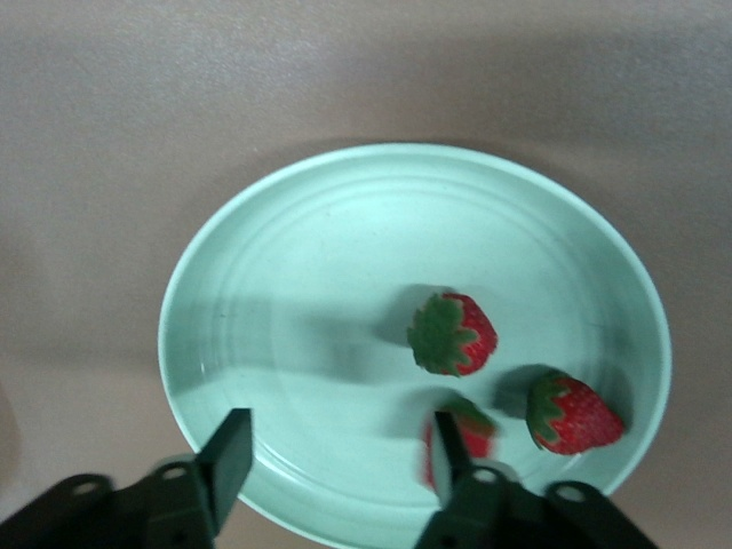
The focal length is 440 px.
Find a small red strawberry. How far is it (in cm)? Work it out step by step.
Location: (451, 334)
Opposite edges: (420, 307), (480, 367)
Apparent size = √((480 − 420)² + (367 − 307)²) = 85 px
True size ≈ 3.2 cm
Distance from the camera = focal length × true size / apparent size = 440 × 3.2 / 85 = 16.6 cm
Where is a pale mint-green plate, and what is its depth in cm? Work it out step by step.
Location: (295, 291)
Opposite edges: (170, 403), (646, 274)
Apparent size = √((646 − 170)² + (403 − 274)²) = 493 px
True size ≈ 19.0 cm
Distance from the camera = focal length × true size / apparent size = 440 × 19.0 / 493 = 17.0 cm
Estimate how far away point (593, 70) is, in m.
0.147
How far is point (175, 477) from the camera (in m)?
0.110
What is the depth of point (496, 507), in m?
0.101
